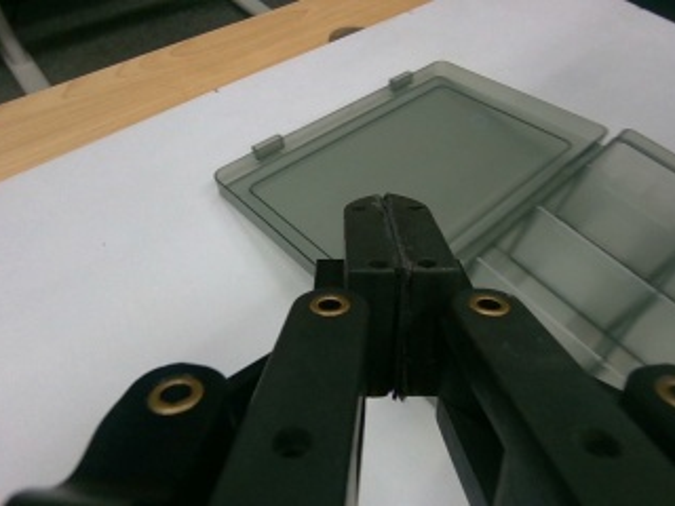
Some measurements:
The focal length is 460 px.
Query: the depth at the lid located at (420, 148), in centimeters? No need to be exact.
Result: 30cm
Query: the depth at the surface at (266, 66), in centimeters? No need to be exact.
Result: 38cm
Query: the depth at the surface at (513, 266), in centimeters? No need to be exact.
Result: 25cm
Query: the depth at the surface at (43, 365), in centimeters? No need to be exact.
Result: 20cm
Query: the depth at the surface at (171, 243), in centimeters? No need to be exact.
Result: 25cm
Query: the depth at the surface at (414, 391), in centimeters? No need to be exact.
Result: 9cm
